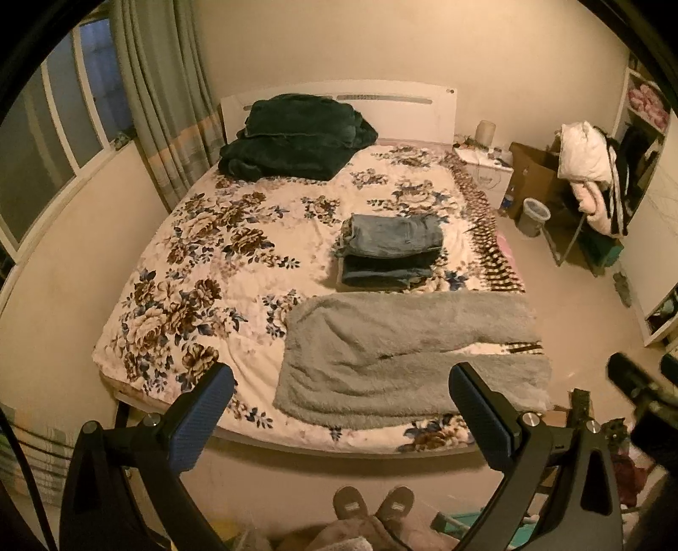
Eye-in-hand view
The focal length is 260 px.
Check: point column 156, row 221 nearer than 800 millimetres to camera?
No.
the depth at point column 320, row 402?
About 686 millimetres.
Is point column 393, row 112 less than 3600 millimetres away from where the picture was taken?
Yes.
depth from camera for point column 256, row 101
About 1455 millimetres.
Need the farther of the dark green blanket seen at column 297, row 136 and point column 266, row 220 from the camera.
The dark green blanket seen at column 297, row 136.
Taking depth into account, what's the distance between the dark green blanket seen at column 297, row 136 and the floral bed cover seen at column 204, row 263?
About 987 millimetres.
Estimate the distance from the camera to the floral bed cover seen at column 204, row 263.
About 1036 millimetres.
